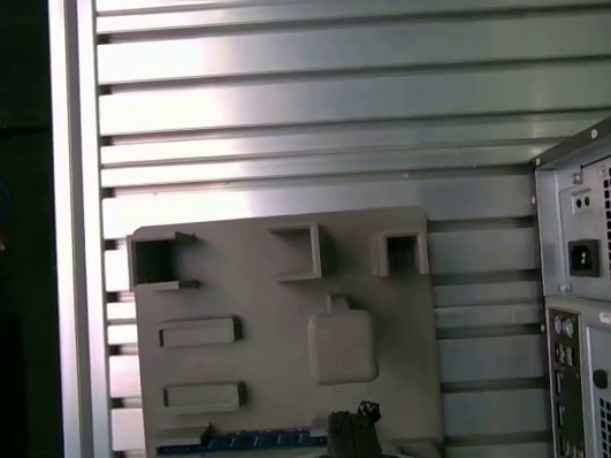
**How far does the camera sit from the grey holder block at <290, 315>?**
Approx. 33.1 centimeters.

**How far does the camera sit from the surface at <268, 219>?**
Approx. 33.8 centimeters.

**How far does the camera sit from the surface at <190, 285>?**
Approx. 32.4 centimeters.

**How far does the camera sit from the surface at <310, 228>?**
Approx. 30.1 centimeters.

**How far does the camera sit from the surface at <56, 218>?**
Approx. 35.4 centimeters.

**How far does the camera sit from the surface at <132, 60>?**
Approx. 36.1 centimeters.

